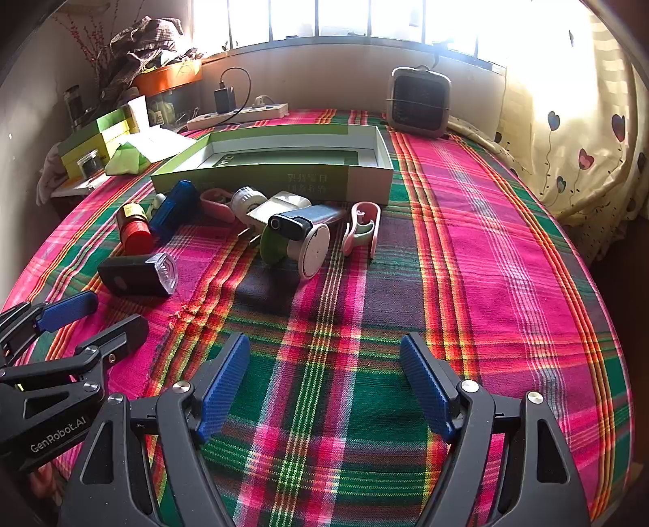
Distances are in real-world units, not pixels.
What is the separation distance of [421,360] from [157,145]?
49.8 centimetres

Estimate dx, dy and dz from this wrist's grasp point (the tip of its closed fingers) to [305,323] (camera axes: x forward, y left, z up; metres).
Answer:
(0.004, 0.010, 0.009)

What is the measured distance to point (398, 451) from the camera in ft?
0.278

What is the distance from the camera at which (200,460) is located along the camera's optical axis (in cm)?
4.4

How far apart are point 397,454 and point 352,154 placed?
0.310 meters

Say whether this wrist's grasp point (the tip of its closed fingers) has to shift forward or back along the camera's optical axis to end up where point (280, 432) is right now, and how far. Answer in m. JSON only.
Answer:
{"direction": "back", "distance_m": 0.036}

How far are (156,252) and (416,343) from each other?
20.1 cm

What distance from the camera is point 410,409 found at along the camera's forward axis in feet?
0.323

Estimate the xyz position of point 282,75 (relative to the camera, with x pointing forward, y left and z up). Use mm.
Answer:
(535, 113, 556)

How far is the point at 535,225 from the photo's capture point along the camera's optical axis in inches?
7.99

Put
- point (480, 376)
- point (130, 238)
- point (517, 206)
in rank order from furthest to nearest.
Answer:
point (517, 206) > point (130, 238) > point (480, 376)

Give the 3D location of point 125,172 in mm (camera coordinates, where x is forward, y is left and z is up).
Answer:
(308, 343, 174)

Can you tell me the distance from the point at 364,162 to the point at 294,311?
21.7 cm

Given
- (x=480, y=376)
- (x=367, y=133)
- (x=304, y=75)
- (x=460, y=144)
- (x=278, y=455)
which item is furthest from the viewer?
(x=304, y=75)

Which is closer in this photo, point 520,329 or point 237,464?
point 237,464

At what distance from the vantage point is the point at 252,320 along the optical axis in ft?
0.438

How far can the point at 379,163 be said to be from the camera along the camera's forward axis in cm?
26.6

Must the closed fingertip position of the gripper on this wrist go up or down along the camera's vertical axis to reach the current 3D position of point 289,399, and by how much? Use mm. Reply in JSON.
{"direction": "down", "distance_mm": 22}

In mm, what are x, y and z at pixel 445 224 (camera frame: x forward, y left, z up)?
(195, -106, 42)

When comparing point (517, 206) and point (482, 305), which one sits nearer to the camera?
point (482, 305)

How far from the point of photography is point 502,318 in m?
0.128

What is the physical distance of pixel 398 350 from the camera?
0.120m

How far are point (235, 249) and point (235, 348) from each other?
94mm

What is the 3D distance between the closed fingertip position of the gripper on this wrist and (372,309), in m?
0.032

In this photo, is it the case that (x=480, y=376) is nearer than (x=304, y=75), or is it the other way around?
(x=480, y=376)

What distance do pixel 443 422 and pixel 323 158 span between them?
293 mm

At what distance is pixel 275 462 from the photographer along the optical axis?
0.083m
